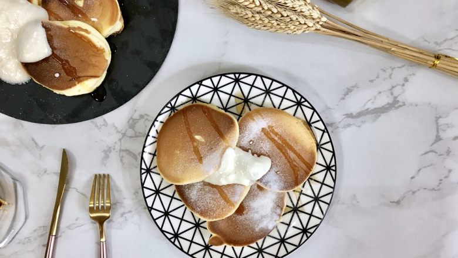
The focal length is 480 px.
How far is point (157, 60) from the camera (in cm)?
56.2
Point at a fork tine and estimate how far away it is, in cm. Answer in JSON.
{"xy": [103, 191], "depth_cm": 58.5}
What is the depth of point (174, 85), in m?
0.58
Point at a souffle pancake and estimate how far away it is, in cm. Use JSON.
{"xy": [71, 58], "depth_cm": 53.5}
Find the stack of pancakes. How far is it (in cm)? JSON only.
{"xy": [204, 157], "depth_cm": 53.8}
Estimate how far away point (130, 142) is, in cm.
59.0
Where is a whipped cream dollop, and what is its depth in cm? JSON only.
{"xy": [239, 168], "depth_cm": 53.6}
